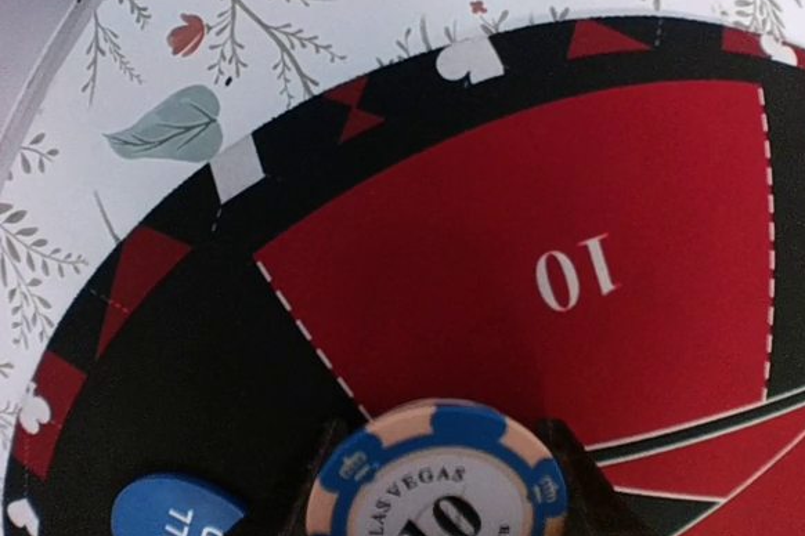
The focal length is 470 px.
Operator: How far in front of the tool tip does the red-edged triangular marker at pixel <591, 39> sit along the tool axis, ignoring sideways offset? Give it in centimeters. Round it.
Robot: Roughly 5 cm
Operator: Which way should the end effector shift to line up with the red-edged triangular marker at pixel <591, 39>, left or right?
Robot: Right
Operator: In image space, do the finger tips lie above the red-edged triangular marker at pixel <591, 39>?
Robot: No
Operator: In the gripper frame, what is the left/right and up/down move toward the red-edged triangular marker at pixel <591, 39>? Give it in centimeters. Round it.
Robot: Right by 4 cm, up by 8 cm
